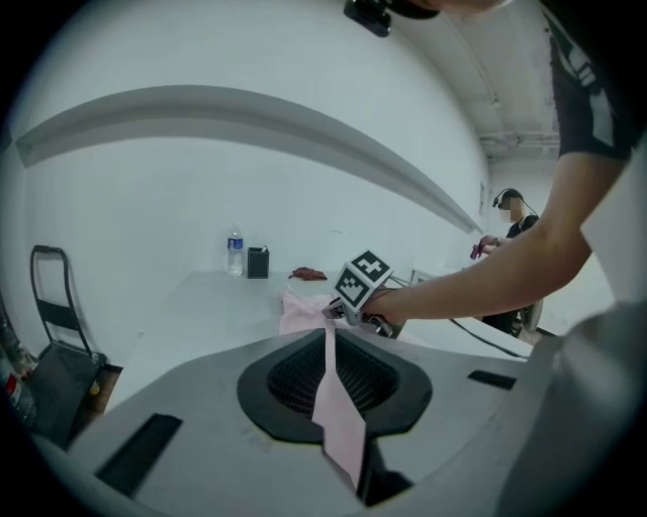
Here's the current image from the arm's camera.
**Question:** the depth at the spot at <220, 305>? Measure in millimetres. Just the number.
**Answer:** 373

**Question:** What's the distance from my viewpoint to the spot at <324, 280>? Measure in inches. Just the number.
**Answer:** 28.1

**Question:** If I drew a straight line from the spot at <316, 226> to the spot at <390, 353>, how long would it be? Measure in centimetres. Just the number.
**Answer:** 73.4

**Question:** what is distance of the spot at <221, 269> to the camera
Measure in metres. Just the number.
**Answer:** 0.602

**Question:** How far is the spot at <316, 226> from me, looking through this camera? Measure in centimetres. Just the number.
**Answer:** 76.8

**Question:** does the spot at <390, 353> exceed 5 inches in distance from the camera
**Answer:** No.

